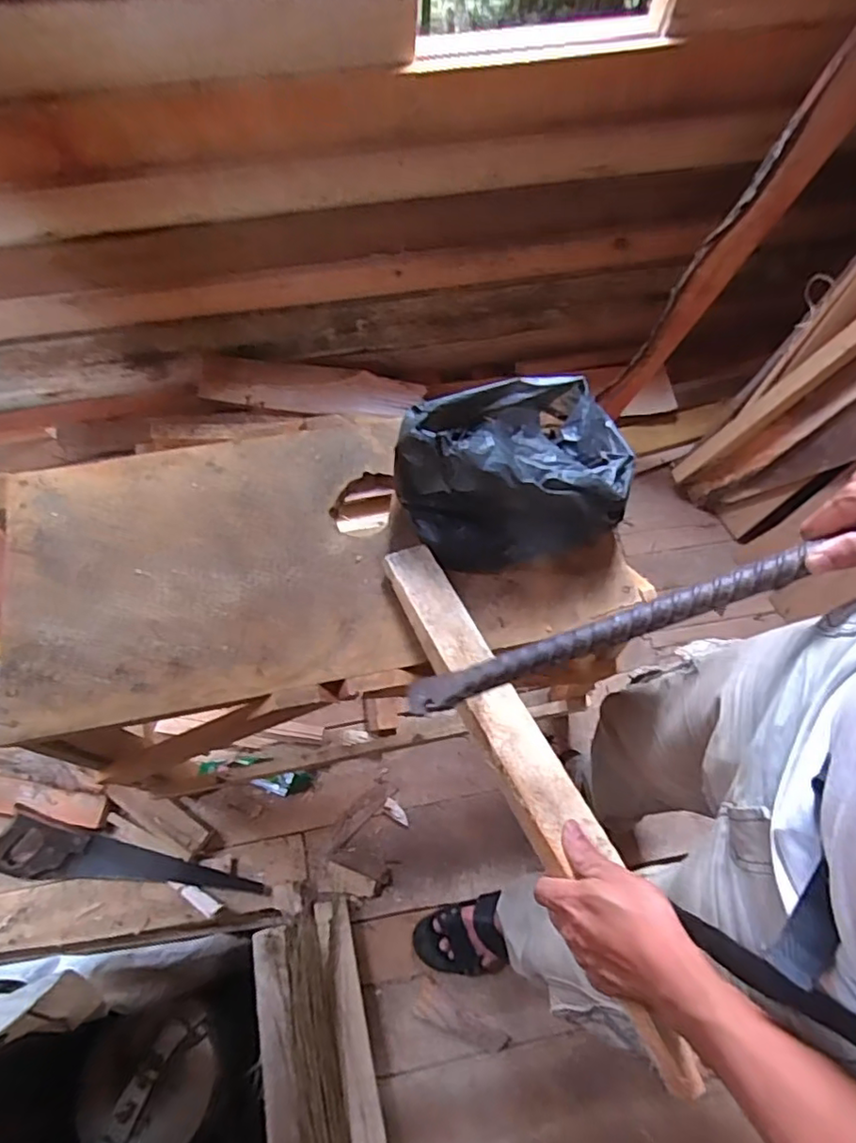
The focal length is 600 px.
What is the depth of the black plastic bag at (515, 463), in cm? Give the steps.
Endpoints: (394, 472), (634, 472)
True span ~ 25.0 cm
Span in pixels = 634 - 394 = 240 px
Distance = focal length * true span / span in pixels = 600 * 25.0 / 240 = 62.5 cm
